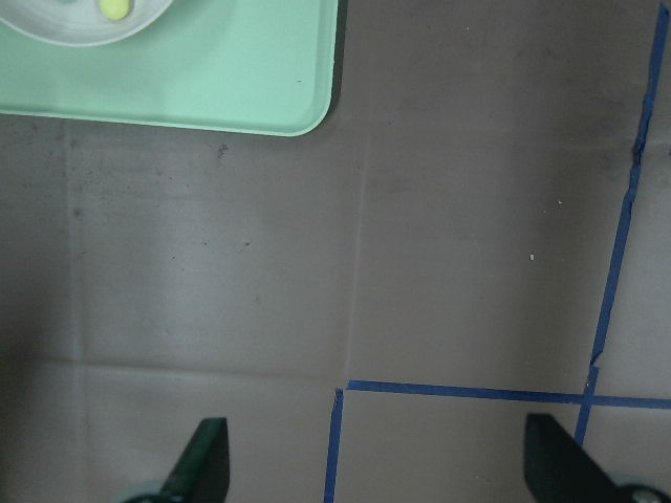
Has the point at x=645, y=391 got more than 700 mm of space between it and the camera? no
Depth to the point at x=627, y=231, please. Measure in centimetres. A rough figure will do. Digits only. 43
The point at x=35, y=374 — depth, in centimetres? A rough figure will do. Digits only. 46
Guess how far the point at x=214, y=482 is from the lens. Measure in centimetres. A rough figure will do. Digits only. 13
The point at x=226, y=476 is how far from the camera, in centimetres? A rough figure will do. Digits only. 15
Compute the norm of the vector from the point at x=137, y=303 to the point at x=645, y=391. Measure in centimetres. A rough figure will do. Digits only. 49
